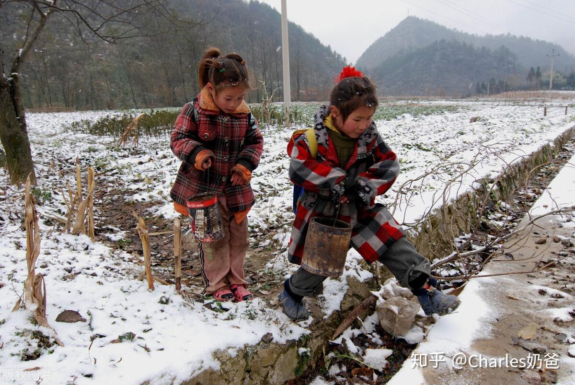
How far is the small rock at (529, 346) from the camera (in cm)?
188.8
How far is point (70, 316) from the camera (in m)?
1.738
